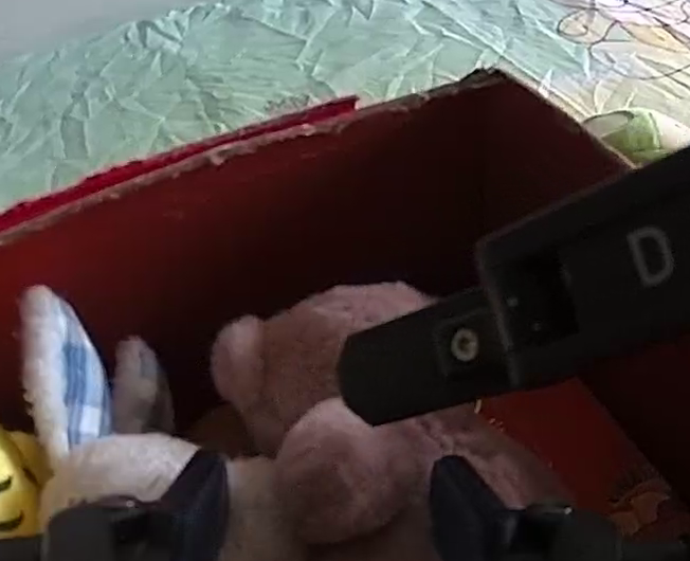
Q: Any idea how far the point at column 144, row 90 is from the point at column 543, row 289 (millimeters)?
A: 458 mm.
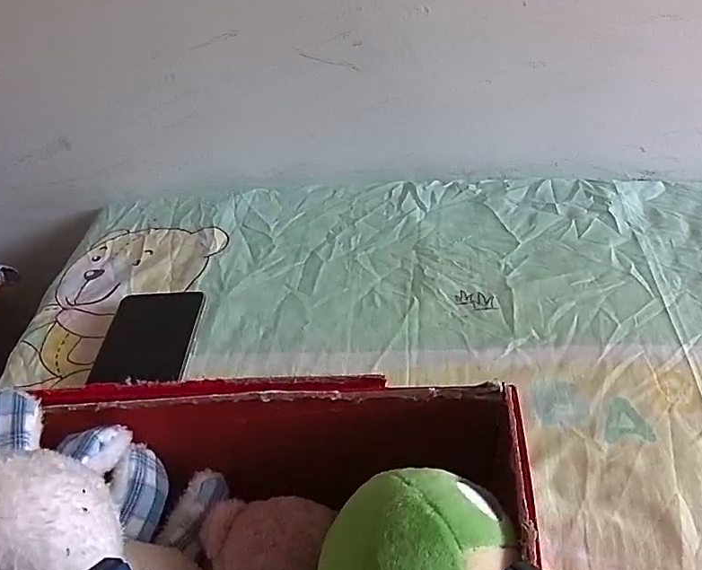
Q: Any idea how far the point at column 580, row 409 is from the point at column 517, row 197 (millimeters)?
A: 260 mm.
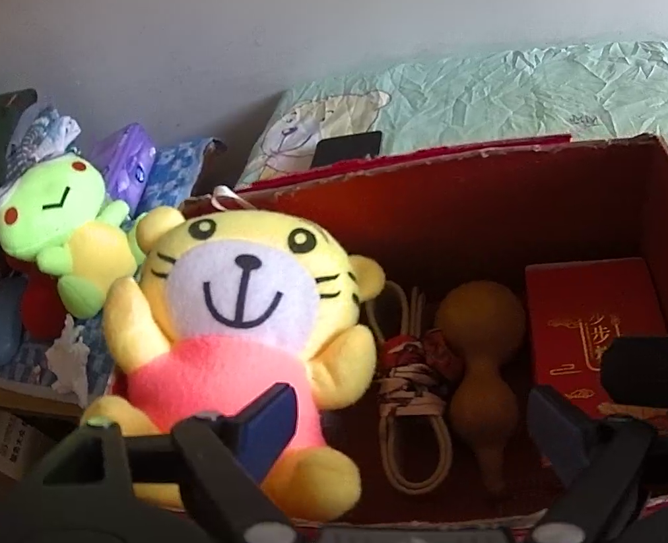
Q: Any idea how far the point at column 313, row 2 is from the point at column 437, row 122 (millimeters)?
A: 250 mm.
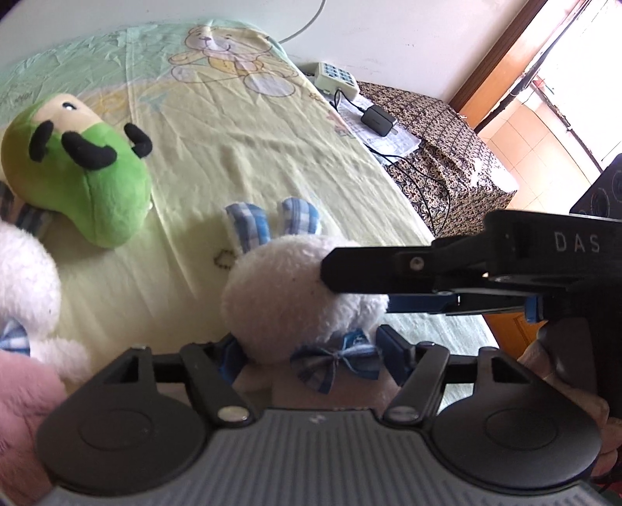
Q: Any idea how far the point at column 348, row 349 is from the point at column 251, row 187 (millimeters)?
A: 149 mm.
